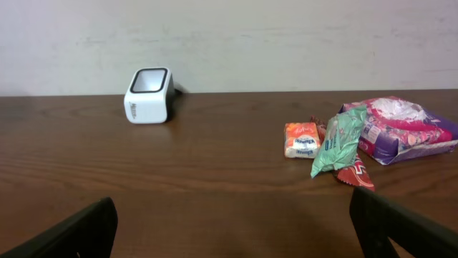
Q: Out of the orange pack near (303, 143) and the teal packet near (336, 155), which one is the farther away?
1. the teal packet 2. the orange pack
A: 2
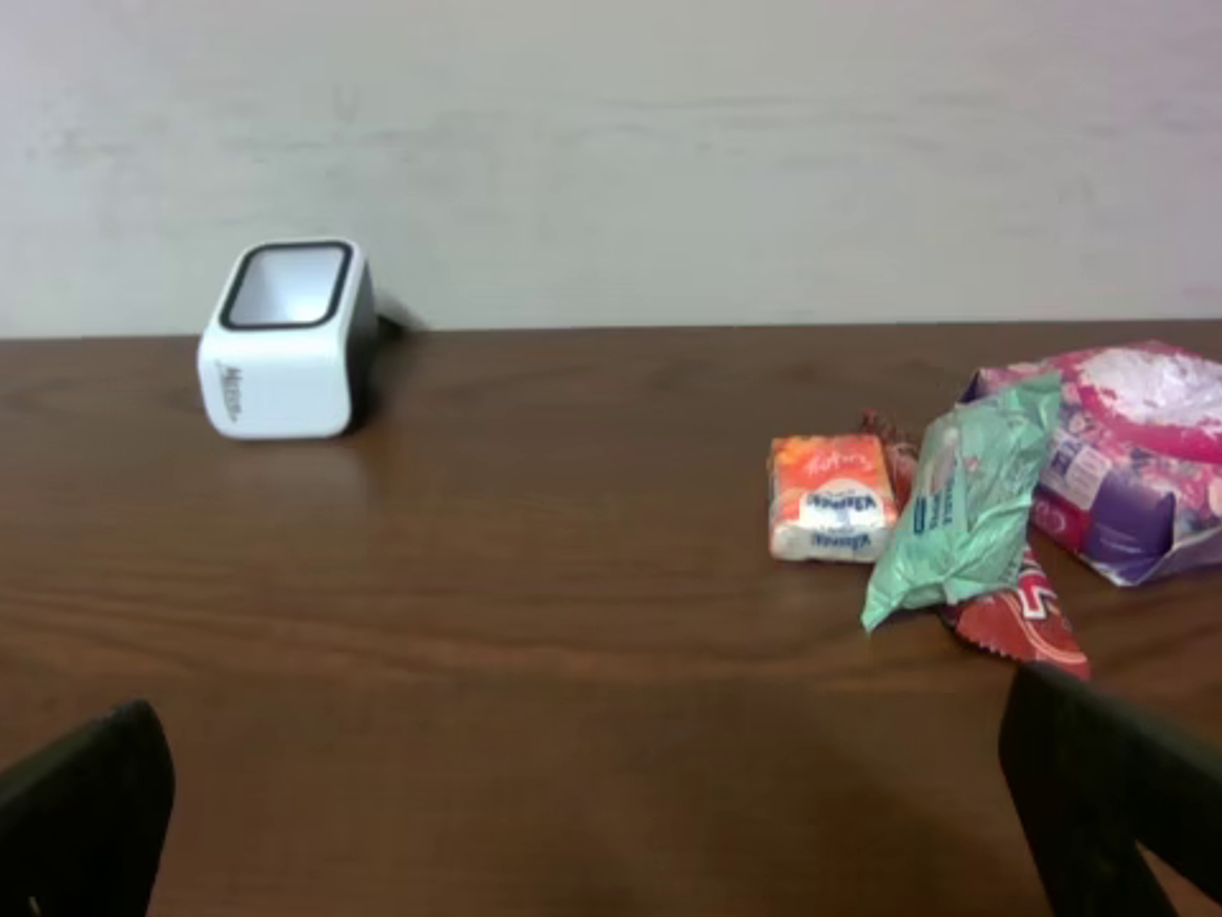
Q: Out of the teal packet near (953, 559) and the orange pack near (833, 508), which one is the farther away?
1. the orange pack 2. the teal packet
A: 1
